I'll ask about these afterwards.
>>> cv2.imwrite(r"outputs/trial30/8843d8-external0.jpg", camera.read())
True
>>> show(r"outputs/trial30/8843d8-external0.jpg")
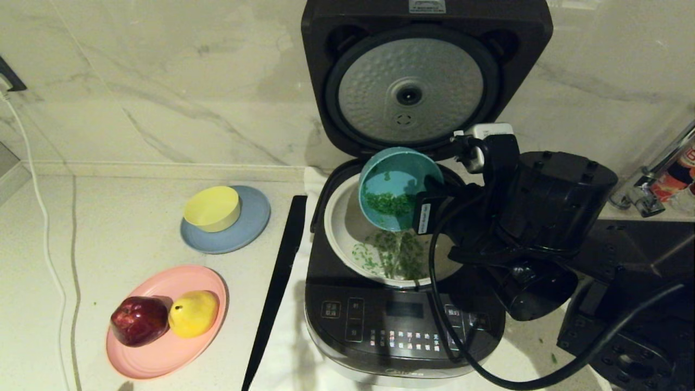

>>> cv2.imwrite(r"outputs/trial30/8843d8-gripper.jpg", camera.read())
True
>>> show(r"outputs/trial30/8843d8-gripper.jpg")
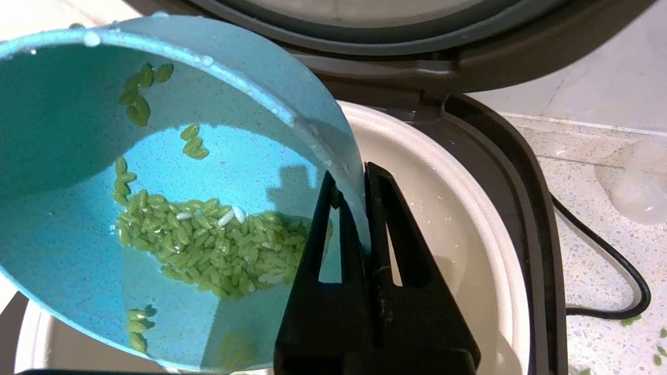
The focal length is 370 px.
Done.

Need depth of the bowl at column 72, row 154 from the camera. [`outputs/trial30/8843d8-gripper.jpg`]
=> 0.142 m.
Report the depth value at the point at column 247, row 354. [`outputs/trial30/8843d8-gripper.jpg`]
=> 0.151 m.
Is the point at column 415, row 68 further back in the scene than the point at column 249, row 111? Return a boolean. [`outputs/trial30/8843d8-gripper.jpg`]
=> True
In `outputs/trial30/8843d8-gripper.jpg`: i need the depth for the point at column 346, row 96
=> 0.241 m.
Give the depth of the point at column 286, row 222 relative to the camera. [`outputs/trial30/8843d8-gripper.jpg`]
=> 0.169 m.
